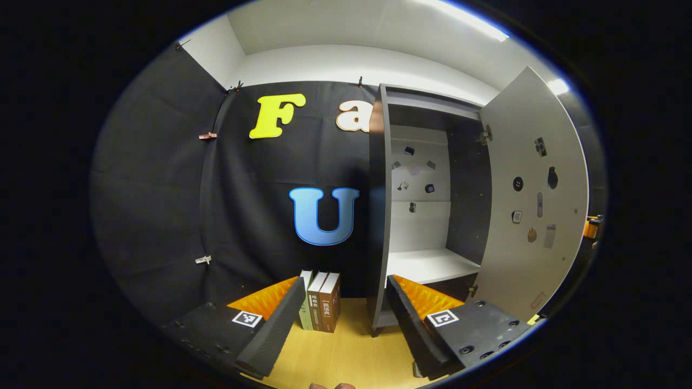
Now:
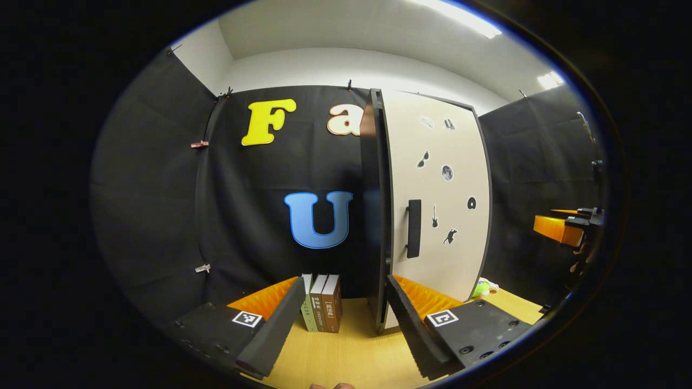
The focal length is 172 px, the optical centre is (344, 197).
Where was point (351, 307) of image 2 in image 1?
[349, 306]
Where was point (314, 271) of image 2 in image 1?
[315, 268]
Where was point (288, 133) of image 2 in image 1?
[297, 128]
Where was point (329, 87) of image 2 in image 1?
[339, 83]
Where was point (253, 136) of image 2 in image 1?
[261, 130]
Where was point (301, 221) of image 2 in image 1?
[305, 217]
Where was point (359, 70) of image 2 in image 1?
[369, 67]
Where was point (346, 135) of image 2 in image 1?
[355, 132]
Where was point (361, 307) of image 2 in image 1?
[359, 306]
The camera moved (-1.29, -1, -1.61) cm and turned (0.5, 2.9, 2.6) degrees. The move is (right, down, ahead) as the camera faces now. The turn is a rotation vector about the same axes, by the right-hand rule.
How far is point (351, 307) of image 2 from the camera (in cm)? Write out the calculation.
Match in image 1: (349, 306)
Lens distortion: too large to triangulate
Estimated depth ≈ 69.6 cm
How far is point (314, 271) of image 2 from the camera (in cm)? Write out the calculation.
Match in image 1: (315, 268)
Lens distortion: too large to triangulate
Estimated depth ≈ 80.0 cm
